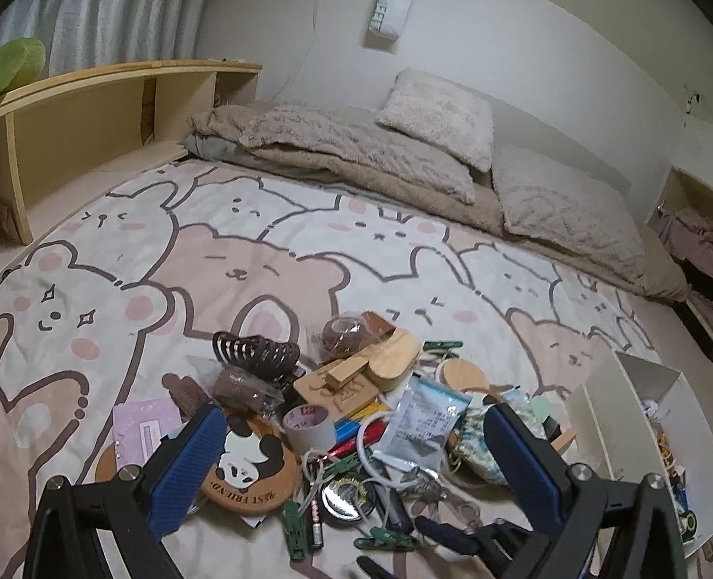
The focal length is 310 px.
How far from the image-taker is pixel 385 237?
0.637 meters

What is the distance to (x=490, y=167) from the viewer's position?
899mm

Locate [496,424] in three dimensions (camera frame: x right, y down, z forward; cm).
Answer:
(5.1, 4.7, 9.5)

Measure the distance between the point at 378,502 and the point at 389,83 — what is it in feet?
4.148

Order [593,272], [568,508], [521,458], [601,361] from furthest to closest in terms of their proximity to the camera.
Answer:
[593,272] → [601,361] → [521,458] → [568,508]

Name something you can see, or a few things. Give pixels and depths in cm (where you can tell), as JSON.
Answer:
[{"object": "bear-print blanket", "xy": [104, 285], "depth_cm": 33.4}, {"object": "green clip", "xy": [386, 528]}]

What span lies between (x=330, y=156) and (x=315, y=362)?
24.02 inches

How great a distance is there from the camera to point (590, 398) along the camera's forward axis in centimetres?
32.1

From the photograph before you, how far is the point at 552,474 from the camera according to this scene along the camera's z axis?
0.201 ft

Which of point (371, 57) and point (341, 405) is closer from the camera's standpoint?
point (341, 405)

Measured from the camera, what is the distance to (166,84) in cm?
72.8

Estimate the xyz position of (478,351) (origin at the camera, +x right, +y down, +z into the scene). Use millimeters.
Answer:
(178, 88, 417)

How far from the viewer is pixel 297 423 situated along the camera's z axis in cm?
25.4

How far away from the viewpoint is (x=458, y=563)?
0.182 metres

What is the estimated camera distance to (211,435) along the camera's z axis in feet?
0.301

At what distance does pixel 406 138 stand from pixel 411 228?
0.367 metres

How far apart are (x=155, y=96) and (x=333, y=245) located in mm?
909

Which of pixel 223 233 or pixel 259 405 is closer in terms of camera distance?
pixel 259 405
